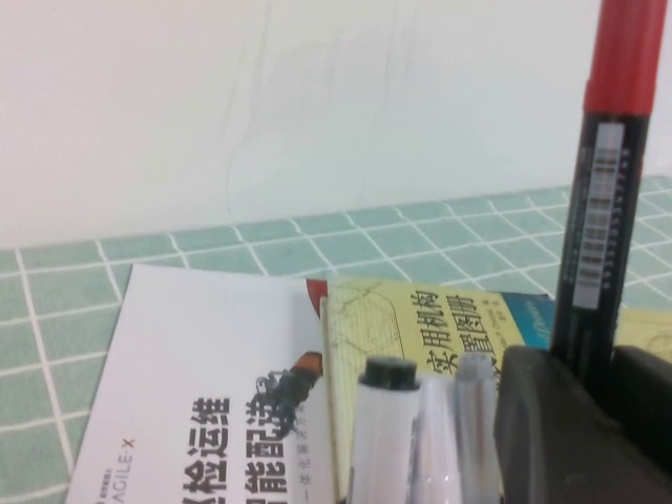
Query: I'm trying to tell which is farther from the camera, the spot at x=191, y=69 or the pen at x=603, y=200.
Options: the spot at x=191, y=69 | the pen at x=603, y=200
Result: the spot at x=191, y=69
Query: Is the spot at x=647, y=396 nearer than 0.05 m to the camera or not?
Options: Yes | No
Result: No
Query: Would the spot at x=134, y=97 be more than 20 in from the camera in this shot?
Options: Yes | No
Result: No
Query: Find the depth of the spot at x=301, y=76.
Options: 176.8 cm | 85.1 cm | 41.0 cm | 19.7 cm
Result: 41.0 cm
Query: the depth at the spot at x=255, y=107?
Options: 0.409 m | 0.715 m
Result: 0.409 m
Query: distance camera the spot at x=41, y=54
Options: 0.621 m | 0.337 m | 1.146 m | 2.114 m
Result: 0.337 m
